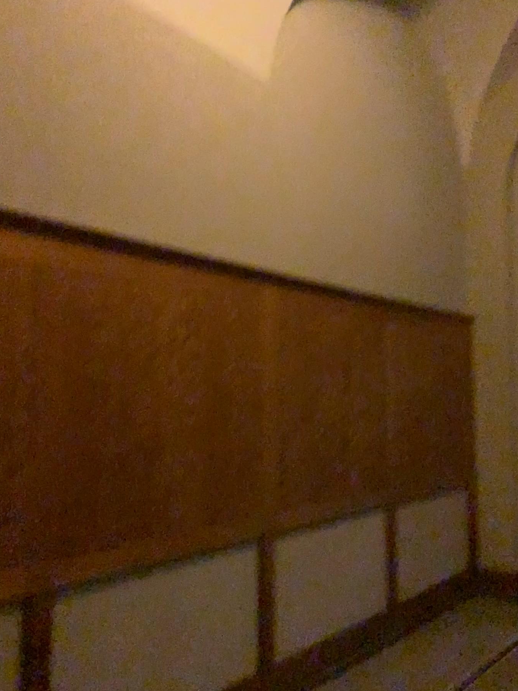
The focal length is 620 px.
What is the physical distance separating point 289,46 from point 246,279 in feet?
4.74

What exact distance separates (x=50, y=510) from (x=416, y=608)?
2965 millimetres

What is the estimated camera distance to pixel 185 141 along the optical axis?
2.88 metres

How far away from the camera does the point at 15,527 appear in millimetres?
2177

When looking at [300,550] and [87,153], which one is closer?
[87,153]

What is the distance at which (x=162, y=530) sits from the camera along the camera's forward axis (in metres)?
2.67

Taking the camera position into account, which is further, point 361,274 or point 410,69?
point 410,69

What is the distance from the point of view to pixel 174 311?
2756mm

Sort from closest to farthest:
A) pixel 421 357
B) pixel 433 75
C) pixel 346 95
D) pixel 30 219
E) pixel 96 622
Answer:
pixel 30 219 < pixel 96 622 < pixel 346 95 < pixel 421 357 < pixel 433 75

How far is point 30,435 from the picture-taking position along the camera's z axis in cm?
222

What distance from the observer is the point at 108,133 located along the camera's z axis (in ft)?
8.36

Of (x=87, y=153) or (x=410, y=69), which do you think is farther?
(x=410, y=69)

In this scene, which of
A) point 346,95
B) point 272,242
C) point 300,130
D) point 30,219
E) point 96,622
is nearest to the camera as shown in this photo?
point 30,219

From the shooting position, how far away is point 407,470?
4243 millimetres

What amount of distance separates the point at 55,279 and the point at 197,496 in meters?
1.17

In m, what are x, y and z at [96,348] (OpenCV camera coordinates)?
(-0.65, 0.01, 2.44)

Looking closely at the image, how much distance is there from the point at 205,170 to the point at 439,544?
3.27 meters

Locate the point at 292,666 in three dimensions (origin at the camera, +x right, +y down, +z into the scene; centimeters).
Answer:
(17, 167, 325)

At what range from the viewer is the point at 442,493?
465 centimetres

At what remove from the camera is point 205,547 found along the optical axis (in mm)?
2864

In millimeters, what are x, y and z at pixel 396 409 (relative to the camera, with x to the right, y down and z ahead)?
(915, 428, 4135)

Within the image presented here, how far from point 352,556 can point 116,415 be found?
77.9 inches

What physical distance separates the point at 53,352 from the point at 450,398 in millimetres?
3372
